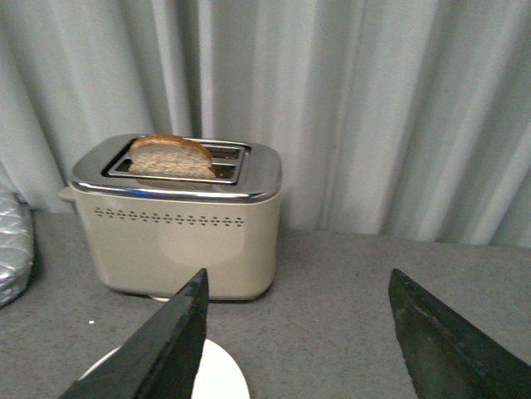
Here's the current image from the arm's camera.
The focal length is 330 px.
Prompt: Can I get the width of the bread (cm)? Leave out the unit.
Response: 4.7

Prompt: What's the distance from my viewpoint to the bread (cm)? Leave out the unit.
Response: 37.7

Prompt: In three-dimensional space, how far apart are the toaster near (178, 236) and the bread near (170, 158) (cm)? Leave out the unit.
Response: 9.1

